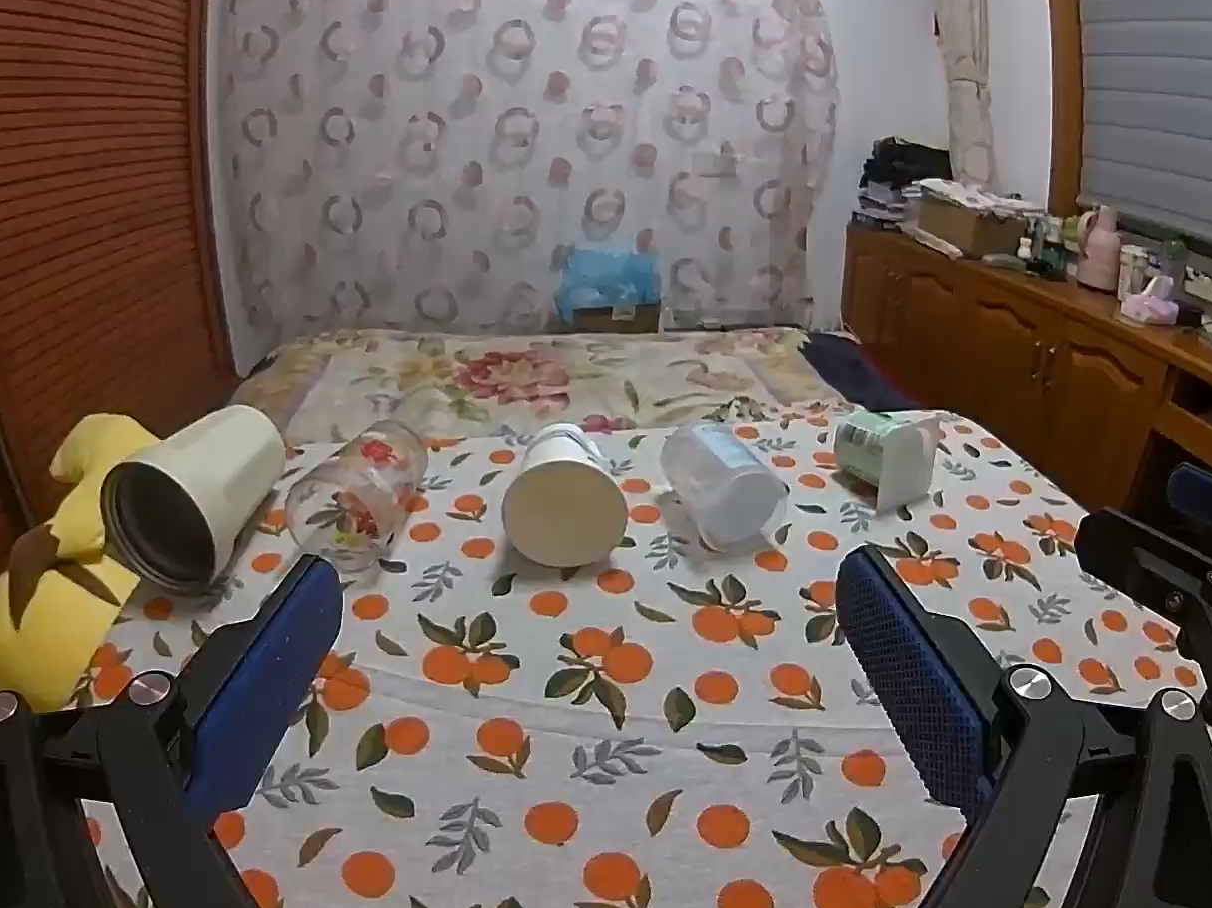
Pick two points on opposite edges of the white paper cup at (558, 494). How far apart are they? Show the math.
Actual size ≈ 6.8 cm
Opposite edges: (517, 475), (624, 526)
Size in pixels = √((624 - 517)² + (526 - 475)²) = 119 px
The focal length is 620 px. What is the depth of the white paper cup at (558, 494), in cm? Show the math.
Distance from the camera = focal length × actual size / size in pixels = 620 × 6.8 / 119 = 35.4 cm
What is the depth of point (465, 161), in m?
2.07
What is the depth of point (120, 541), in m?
0.29
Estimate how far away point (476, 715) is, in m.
0.25
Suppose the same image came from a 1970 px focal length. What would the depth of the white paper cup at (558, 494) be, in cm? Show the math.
Distance from the camera = focal length × actual size / size in pixels = 1970 × 6.8 / 119 = 112.6 cm
